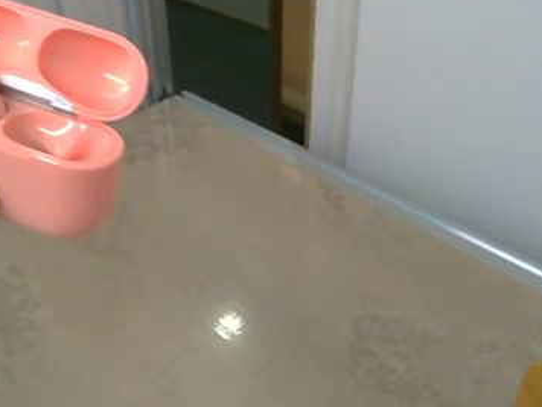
Prompt: Turning the image 90 degrees clockwise, in which half would the salmon-pink charging case at x=51, y=160 land, bottom or top?
Response: Top

Prompt: If I flick the salmon-pink charging case at x=51, y=160 sideways toward whichever left-or-right border of the image is farthest, does it go right or left?
Response: Right

